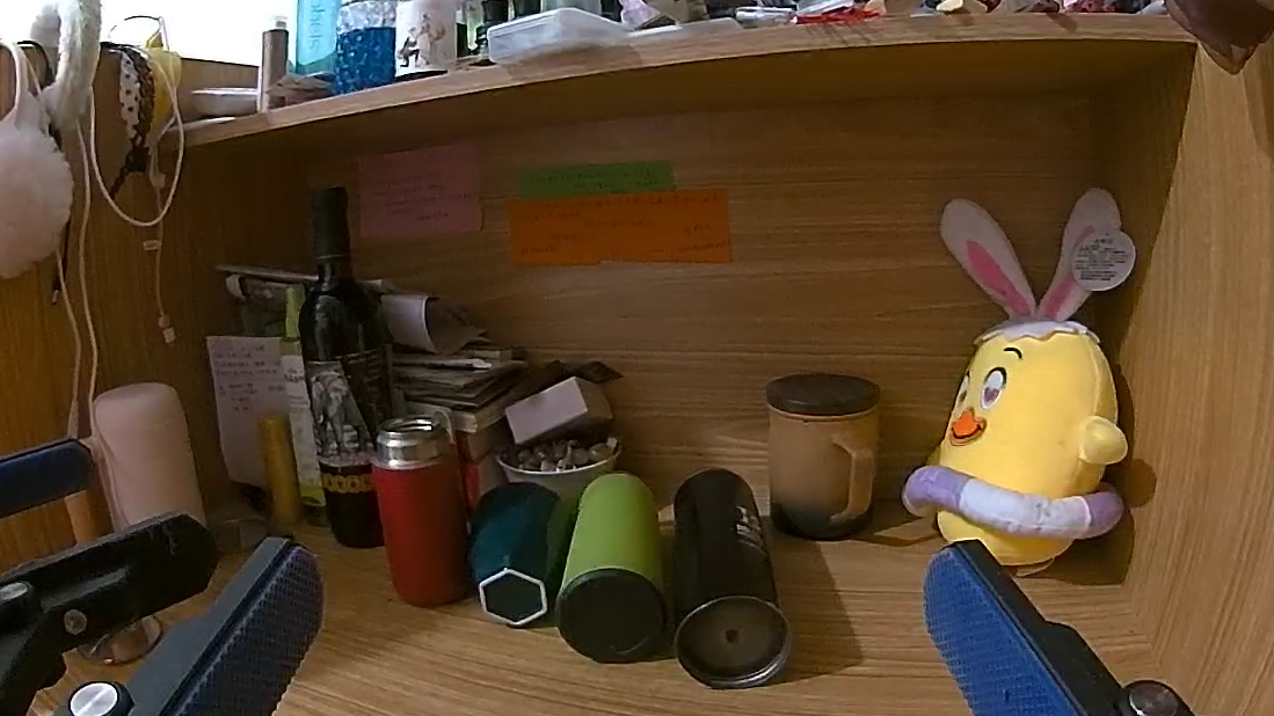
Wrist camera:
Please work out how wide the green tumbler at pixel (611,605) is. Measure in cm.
Approximately 5.7 centimeters.
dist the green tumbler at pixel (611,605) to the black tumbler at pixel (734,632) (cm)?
Approximately 7.3 centimeters.
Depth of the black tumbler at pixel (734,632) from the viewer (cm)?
Approximately 36.8 centimeters.
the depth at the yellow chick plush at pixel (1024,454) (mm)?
Approximately 407 millimeters.
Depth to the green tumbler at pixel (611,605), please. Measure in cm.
Approximately 39.3 centimeters.
